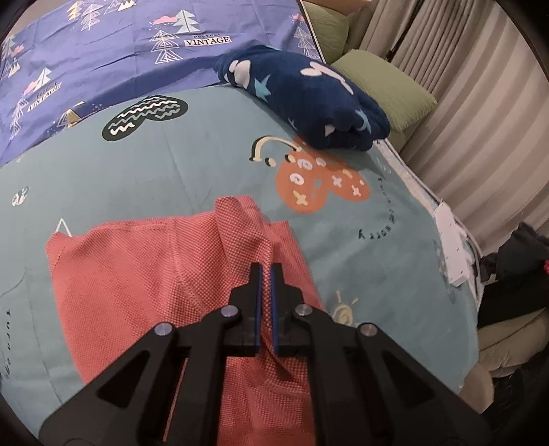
Prompt: At which pixel can you see the teal printed bedspread, and how far away, in centimeters?
Response: (192, 172), 22.5 cm

Prompt: Is the folded navy fleece blanket more remote from the camera than the spot at pixel (398, 305)? True or false?
Response: True.

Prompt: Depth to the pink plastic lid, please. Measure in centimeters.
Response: I can't find the pink plastic lid in this picture.

